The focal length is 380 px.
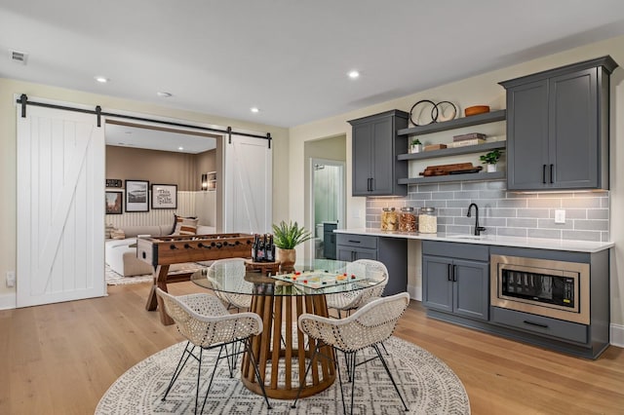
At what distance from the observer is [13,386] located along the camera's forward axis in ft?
8.20

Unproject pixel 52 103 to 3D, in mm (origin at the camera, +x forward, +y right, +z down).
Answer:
(4574, -3139, -1255)

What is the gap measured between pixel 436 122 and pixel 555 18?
5.50 ft

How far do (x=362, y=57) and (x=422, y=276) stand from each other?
92.0 inches

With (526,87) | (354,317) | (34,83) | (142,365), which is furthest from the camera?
(34,83)

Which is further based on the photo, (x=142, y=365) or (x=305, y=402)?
(x=142, y=365)

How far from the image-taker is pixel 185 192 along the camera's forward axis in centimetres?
991

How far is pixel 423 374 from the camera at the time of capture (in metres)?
2.67

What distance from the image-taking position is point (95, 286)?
488 centimetres

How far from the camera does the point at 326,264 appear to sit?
10.3ft

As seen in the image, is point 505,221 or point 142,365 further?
point 505,221

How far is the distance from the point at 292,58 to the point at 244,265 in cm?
206

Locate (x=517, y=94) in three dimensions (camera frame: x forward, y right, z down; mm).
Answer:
(3551, 1925, -1056)

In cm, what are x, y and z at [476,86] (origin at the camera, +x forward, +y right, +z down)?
(417, 181, -134)

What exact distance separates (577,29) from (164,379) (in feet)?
13.6

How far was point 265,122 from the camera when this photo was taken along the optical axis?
6398mm

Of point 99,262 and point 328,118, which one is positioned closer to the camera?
point 99,262

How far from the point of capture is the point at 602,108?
122 inches

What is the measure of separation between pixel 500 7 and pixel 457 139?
1.63 m

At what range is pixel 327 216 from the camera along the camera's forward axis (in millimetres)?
7289

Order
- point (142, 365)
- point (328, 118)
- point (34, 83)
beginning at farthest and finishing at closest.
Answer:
point (328, 118), point (34, 83), point (142, 365)

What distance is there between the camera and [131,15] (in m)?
2.84

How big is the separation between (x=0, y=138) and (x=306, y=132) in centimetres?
414
